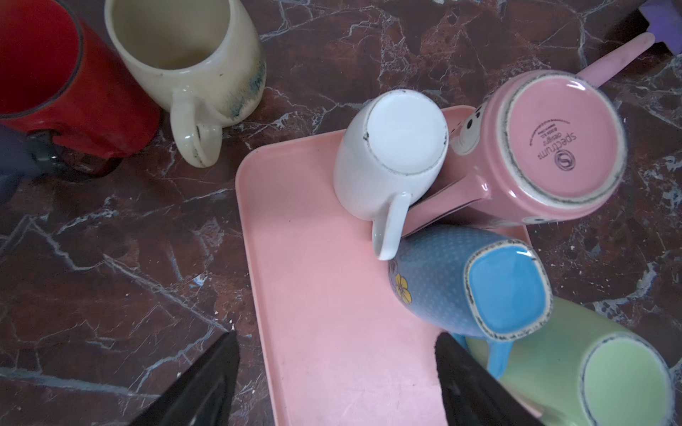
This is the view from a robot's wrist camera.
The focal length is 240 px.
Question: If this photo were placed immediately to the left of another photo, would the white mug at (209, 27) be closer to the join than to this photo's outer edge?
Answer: no

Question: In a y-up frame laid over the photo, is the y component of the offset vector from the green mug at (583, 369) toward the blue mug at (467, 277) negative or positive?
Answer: positive

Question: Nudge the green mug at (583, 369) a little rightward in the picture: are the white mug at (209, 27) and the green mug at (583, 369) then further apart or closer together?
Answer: further apart

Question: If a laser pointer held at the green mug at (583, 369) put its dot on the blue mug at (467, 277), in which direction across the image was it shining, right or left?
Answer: left

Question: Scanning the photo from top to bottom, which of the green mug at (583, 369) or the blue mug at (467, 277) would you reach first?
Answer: the blue mug

